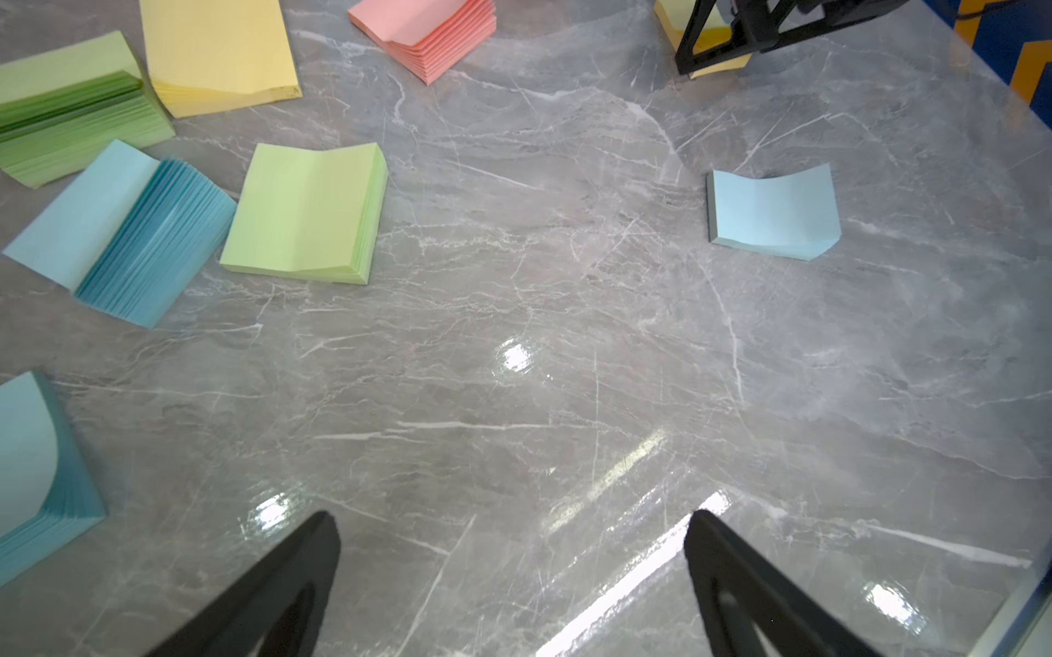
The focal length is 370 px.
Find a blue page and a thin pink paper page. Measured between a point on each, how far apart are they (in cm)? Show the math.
Blue page: pixel (772, 215), depth ≈ 25.9 cm
Thin pink paper page: pixel (400, 21), depth ≈ 26.8 cm
Offset in the image plane ≈ 29.7 cm
Depth offset = 26.8 - 25.9 = 0.9 cm
Total distance = √(offset in the image plane² + depth offset²) = √(29.7² + 0.9²) = 29.7 cm
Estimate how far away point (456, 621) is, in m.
0.177
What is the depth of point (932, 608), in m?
0.210
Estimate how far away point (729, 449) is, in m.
0.219
